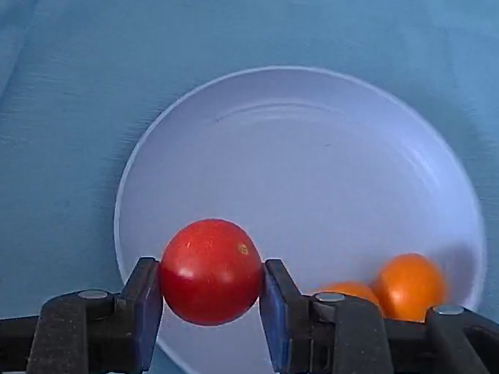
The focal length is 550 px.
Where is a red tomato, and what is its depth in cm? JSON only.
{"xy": [210, 266], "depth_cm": 13.1}
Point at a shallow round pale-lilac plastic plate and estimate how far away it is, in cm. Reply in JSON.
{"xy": [336, 177], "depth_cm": 30.1}
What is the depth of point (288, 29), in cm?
36.9
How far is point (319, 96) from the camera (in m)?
0.319
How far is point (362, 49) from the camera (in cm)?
36.5
